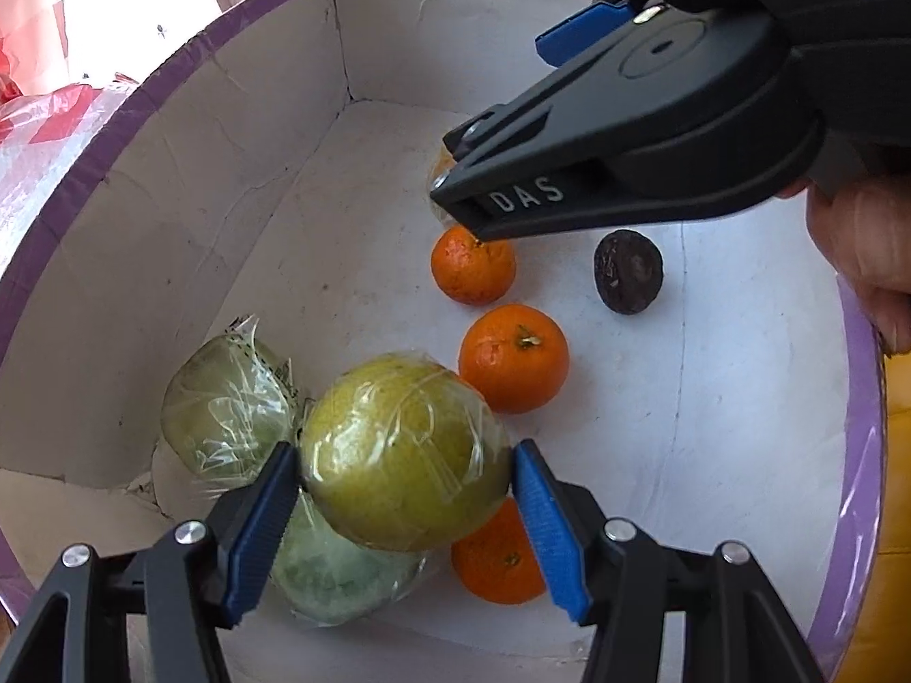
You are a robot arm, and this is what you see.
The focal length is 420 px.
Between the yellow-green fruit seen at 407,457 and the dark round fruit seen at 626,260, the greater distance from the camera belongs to the dark round fruit.
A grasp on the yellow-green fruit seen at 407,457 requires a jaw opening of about 2.1 in.
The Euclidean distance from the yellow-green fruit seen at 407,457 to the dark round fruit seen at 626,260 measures 5.6 in.
